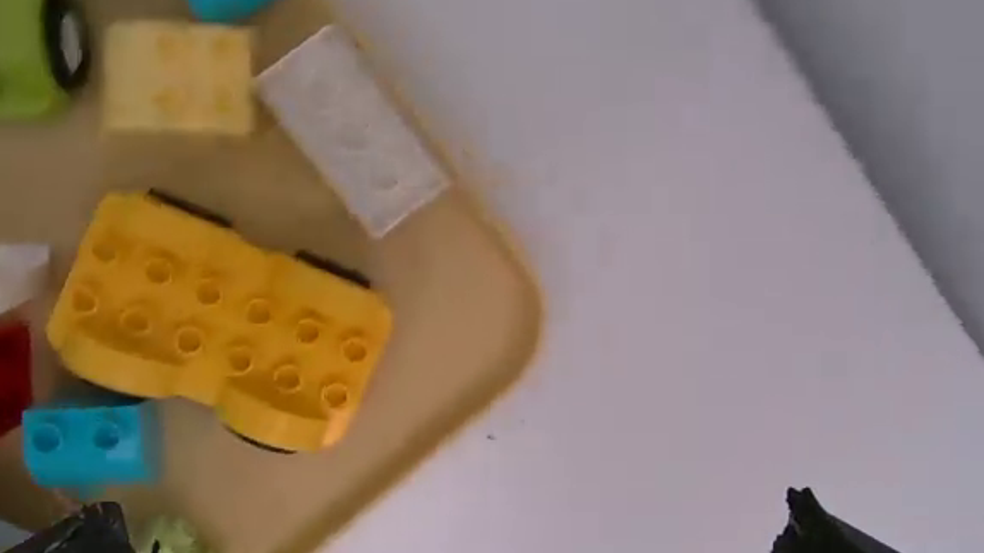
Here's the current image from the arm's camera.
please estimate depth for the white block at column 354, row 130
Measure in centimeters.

22.2cm from the camera.

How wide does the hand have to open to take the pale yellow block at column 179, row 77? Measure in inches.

Something like 1.8in.

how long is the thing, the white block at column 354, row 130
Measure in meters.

It's about 0.064m long.

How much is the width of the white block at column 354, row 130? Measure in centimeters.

That'd be about 3.2cm.

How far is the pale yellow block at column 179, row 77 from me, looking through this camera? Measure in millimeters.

That's 203mm.

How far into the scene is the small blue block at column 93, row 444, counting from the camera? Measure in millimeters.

The small blue block at column 93, row 444 sits about 194mm away.

